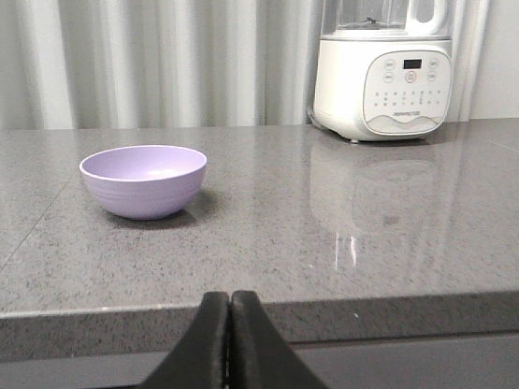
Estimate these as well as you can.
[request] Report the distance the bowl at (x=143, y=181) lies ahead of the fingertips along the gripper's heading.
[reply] 12 in
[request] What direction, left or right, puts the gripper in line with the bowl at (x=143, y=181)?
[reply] Left
